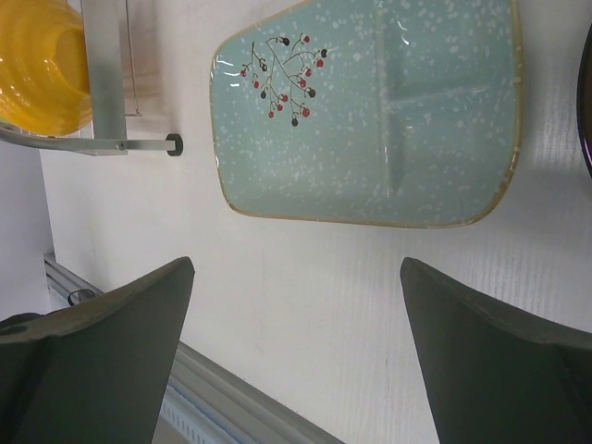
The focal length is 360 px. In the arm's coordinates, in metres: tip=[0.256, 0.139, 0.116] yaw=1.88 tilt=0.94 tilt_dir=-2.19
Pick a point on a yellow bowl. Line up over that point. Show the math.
Yellow bowl: at (43, 71)
Going straight down, the gripper lands at: (401, 231)
Offset right in the image ≈ -0.258 m
Offset up in the image ≈ 0.116 m
Image right, in the arm's axes = (cos(yaw), sin(yaw)) = (cos(1.88), sin(1.88)) = (-0.304, 0.953)
Image up, in the arm's axes = (-sin(yaw), cos(yaw)) = (-0.953, -0.304)
Move = offset right · image right + offset up · image up = -0.258 · (-0.304, 0.953) + 0.116 · (-0.953, -0.304) = (-0.032, -0.281) m
Target = tip + move = (0.256, 0.139) + (-0.032, -0.281) = (0.224, -0.142) m
Distance to move = √((-0.032)² + (-0.281)²) = 0.283 m
Already lined up (within 0.02 m)? 0.283 ≥ 0.02, so no
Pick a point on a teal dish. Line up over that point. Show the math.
Teal dish: at (363, 111)
Going straight down, the gripper lands at: (401, 231)
Offset right in the image ≈ -0.024 m
Offset up in the image ≈ 0.075 m
Image right, in the arm's axes = (cos(yaw), sin(yaw)) = (cos(1.88), sin(1.88)) = (-0.304, 0.953)
Image up, in the arm's axes = (-sin(yaw), cos(yaw)) = (-0.953, -0.304)
Move = offset right · image right + offset up · image up = -0.024 · (-0.304, 0.953) + 0.075 · (-0.953, -0.304) = (-0.064, -0.046) m
Target = tip + move = (0.256, 0.139) + (-0.064, -0.046) = (0.192, 0.093) m
Distance to move = √((-0.064)² + (-0.046)²) = 0.079 m
Already lined up (within 0.02 m)? 0.079 ≥ 0.02, so no
